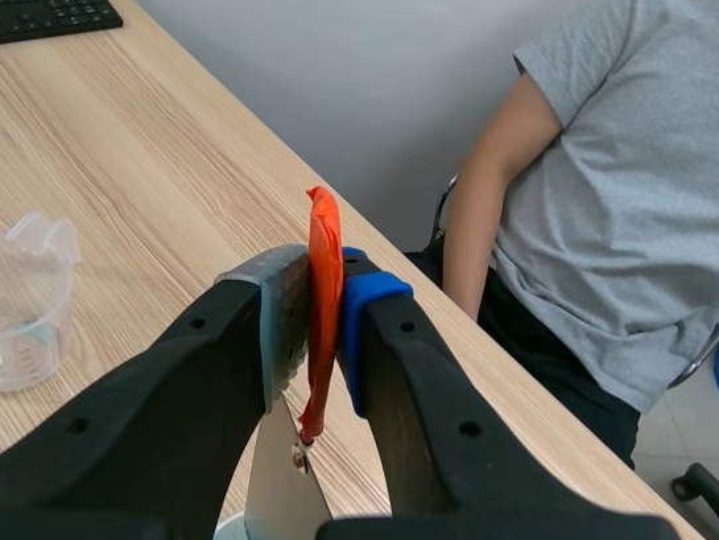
Report the point-to-point distance between the spot at pixel (676, 409) and the spot at pixel (157, 107).
(A) 264.5 cm
(B) 160.8 cm
(C) 97.8 cm
(B) 160.8 cm
Identify the one closer to the camera: the spot at pixel (396, 222) or the spot at pixel (157, 107).
(A) the spot at pixel (396, 222)
(B) the spot at pixel (157, 107)
(B) the spot at pixel (157, 107)
Estimate how far the spot at pixel (478, 180) lies from the spot at pixel (128, 184) in the physical scene.
(A) 136.1 cm
(B) 69.2 cm
(C) 49.3 cm
(D) 97.0 cm
(C) 49.3 cm
Is the spot at pixel (668, 254) or the spot at pixel (676, 409) the nearer one?
(A) the spot at pixel (668, 254)
(B) the spot at pixel (676, 409)
(A) the spot at pixel (668, 254)
Roughly how far is the spot at pixel (342, 431) from the spot at pixel (396, 222) in the actual scene?
(A) 158.5 cm
(B) 81.5 cm
(B) 81.5 cm
camera to the spot at pixel (478, 180) distance pls
(A) 162.5 cm
(B) 113.1 cm
(C) 78.7 cm
(D) 54.8 cm
(C) 78.7 cm
